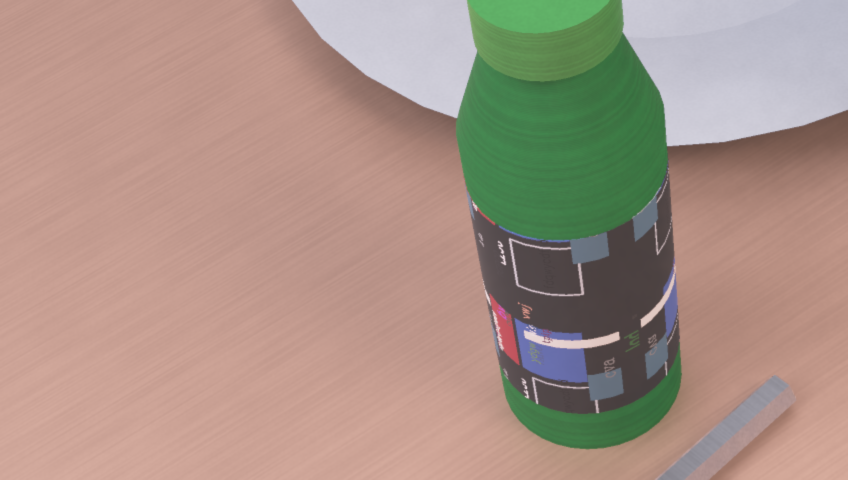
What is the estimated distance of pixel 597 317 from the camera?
0.42m

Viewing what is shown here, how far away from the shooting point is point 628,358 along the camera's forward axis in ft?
1.44

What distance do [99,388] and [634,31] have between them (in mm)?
177

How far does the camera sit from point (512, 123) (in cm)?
38.6

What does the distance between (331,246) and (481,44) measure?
0.14 meters

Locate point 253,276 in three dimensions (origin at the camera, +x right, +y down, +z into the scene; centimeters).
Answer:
(-4.5, 1.0, 51.1)

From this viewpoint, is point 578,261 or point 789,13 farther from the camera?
point 789,13

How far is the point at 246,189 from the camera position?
531 millimetres

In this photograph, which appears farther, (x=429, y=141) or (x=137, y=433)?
(x=429, y=141)

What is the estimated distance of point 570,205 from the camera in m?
0.39

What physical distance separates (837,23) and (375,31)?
12.7 cm

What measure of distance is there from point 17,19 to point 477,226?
0.740 feet

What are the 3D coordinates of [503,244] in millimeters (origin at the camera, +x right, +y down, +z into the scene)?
(17, 1, 411)

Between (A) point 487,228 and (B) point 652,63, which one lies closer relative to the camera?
(A) point 487,228

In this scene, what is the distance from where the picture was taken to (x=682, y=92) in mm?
515

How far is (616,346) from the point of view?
43.2 cm

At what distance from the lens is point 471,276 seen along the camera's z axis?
50.0 centimetres
